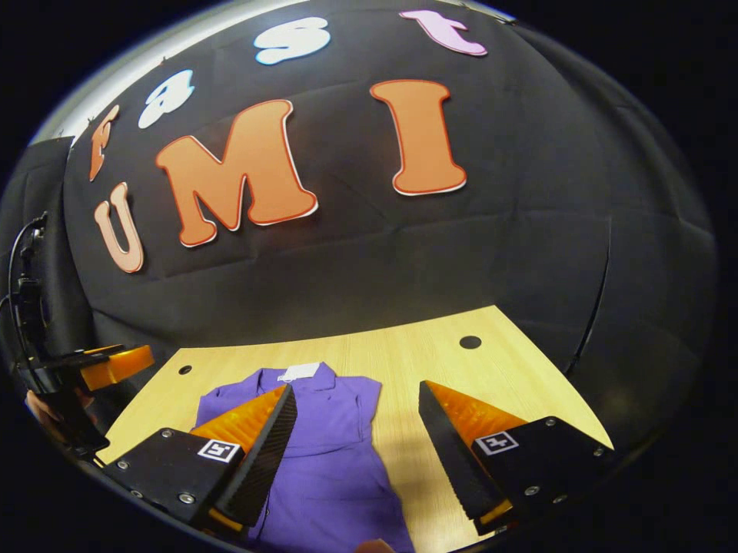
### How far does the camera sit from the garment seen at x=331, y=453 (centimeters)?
28.4 cm or so.

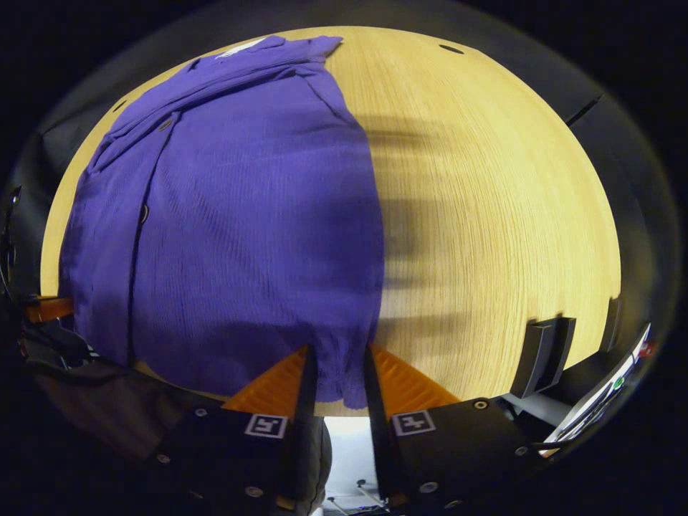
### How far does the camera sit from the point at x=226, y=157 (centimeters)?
13.8 cm or so.

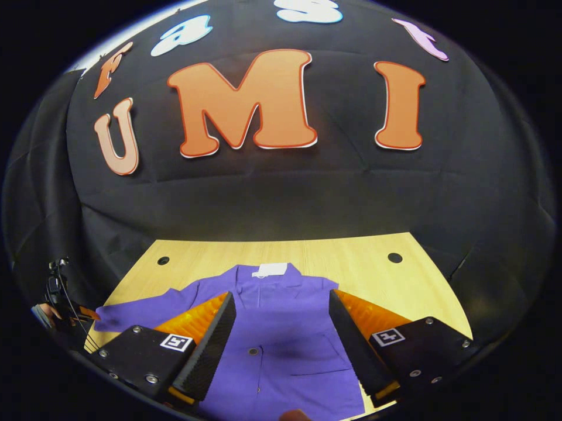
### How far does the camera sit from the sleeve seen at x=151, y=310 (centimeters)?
35.3 cm or so.

